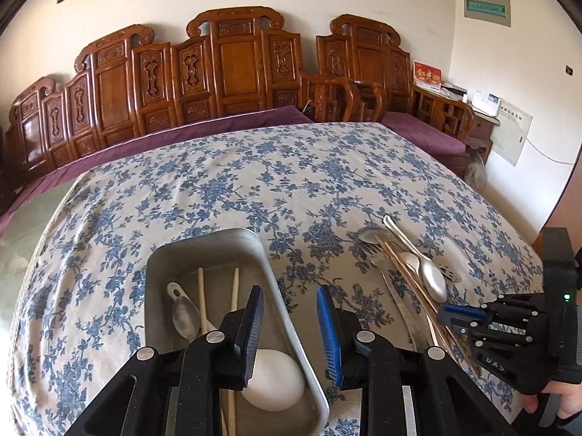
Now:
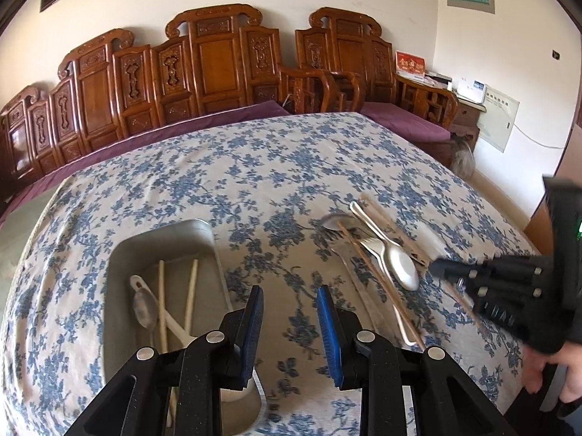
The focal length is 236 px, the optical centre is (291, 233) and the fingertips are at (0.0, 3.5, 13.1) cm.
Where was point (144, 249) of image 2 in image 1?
[183, 256]
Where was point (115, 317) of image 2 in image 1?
[155, 328]
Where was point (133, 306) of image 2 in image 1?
[171, 314]
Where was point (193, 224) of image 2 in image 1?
[238, 233]
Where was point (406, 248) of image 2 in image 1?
[436, 262]
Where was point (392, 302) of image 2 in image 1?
[426, 314]
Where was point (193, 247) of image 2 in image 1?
[235, 255]
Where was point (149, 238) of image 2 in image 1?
[189, 245]
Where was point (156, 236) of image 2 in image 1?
[196, 244]
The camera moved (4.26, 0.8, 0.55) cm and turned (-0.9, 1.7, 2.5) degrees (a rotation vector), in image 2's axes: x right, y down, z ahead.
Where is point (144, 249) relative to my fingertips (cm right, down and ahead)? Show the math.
Same point in image 1: (183, 256)
Lens distortion: too large to triangulate
Estimated depth ≈ 23.1 cm
Right of the camera ≈ -16.6 cm
Down from the camera ≈ 1.8 cm
Offset = (right, down, depth) − fingertips = (-16.6, 1.8, 23.1) − (0.0, 3.5, 13.1) = (-16.6, -1.7, 10.0) cm
If I closed now, would that point be between the fingertips? no
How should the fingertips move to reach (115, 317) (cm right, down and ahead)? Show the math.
Same point in image 1: (155, 328)
Lens distortion: too large to triangulate
Estimated depth ≈ 16.9 cm
Right of the camera ≈ -16.7 cm
Down from the camera ≈ 8.0 cm
Offset = (right, down, depth) − fingertips = (-16.7, 8.0, 16.9) − (0.0, 3.5, 13.1) = (-16.7, 4.5, 3.8) cm
If I closed now, would that point be between the fingertips? no
